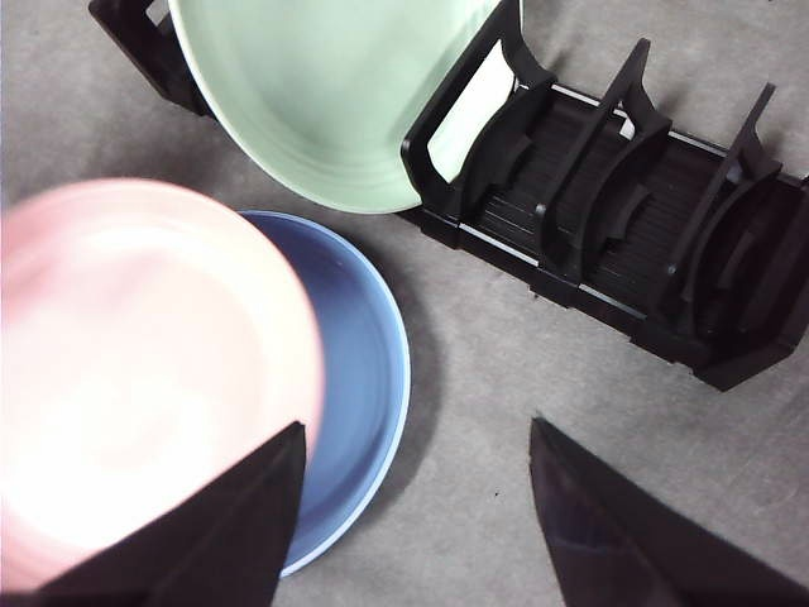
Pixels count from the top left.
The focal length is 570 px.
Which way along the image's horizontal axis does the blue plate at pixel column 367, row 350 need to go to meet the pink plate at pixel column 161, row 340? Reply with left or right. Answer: Left.
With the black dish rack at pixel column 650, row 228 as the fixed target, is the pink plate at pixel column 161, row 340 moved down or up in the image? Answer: Up.
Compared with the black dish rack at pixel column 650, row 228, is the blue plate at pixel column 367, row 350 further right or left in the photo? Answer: Left.
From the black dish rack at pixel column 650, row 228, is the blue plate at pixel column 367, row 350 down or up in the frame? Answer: Down.
